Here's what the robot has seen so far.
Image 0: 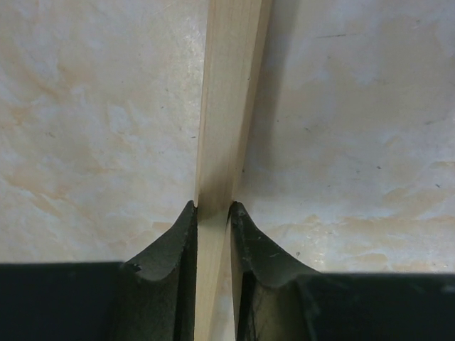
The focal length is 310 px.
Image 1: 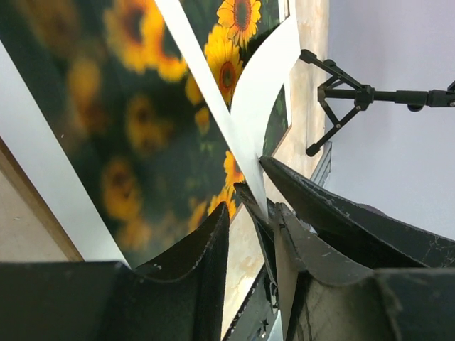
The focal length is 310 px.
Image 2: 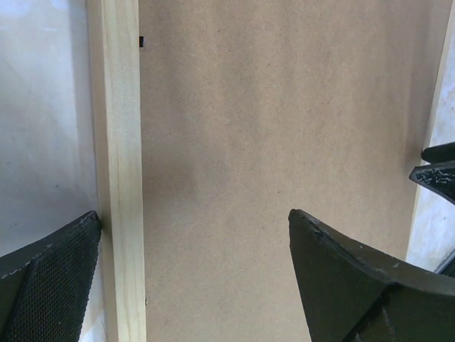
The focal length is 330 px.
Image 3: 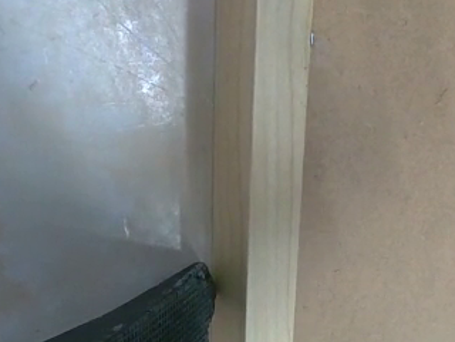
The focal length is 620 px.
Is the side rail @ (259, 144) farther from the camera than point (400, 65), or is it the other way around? Point (400, 65)
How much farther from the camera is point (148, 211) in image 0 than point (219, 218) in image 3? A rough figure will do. 4 cm
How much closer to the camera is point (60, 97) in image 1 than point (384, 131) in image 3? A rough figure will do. 5 cm
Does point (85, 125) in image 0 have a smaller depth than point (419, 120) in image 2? Yes
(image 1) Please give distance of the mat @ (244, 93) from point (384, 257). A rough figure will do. ~16 cm
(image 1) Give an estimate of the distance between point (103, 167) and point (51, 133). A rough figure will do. ~3 cm
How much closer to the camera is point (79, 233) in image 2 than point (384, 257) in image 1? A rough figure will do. 4 cm
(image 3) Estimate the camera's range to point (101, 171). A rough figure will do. ~14 cm
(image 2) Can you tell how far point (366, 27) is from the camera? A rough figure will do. ~25 cm
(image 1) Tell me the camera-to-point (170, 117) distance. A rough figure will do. ~18 cm
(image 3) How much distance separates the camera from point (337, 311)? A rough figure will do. ~18 cm
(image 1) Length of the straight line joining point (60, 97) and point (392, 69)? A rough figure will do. ~60 cm
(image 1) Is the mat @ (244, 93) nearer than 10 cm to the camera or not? No
